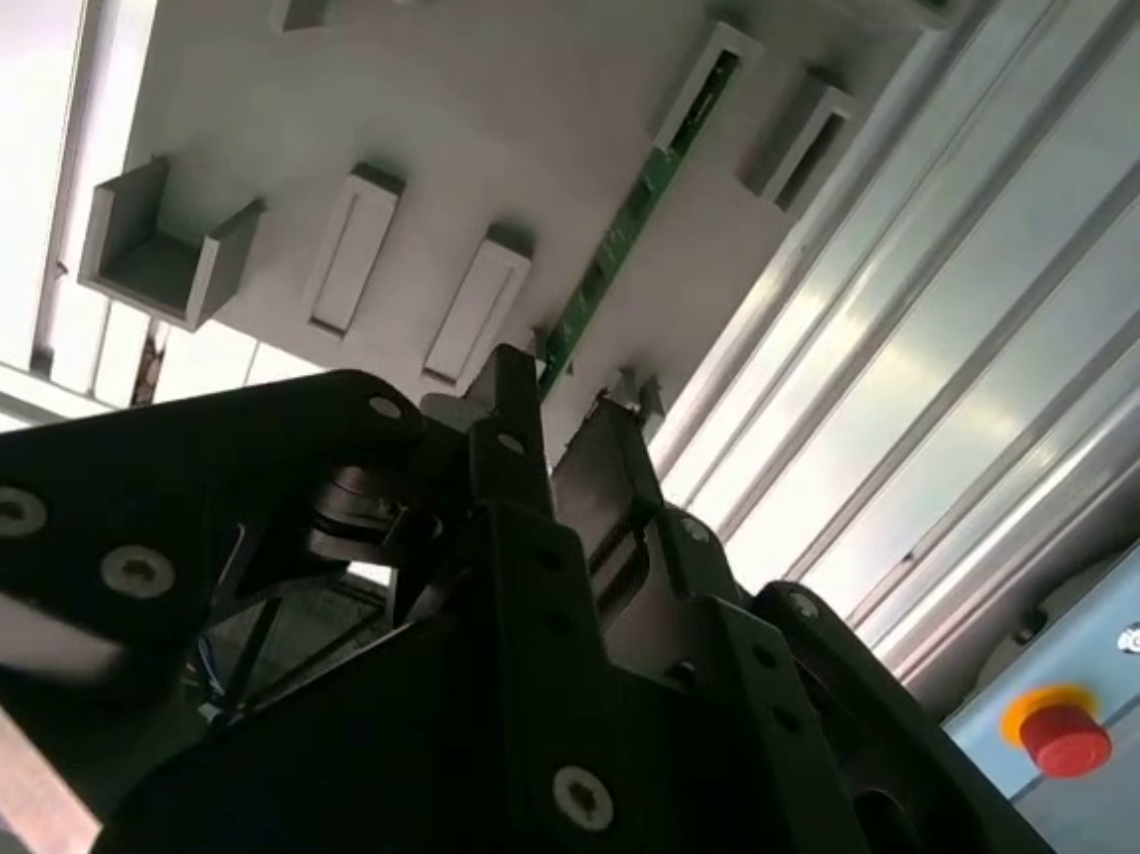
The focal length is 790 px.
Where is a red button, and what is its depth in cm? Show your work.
Position in the image: (1063, 739)
Opposite edges: (1039, 767), (1089, 716)
Apparent size = √((1089 - 1039)² + (767 - 716)²) = 71 px
True size ≈ 2.8 cm
Distance from the camera = focal length × true size / apparent size = 790 × 2.8 / 71 = 31.2 cm
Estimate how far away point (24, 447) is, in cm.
7.8
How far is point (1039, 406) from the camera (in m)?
0.294
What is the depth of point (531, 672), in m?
0.075
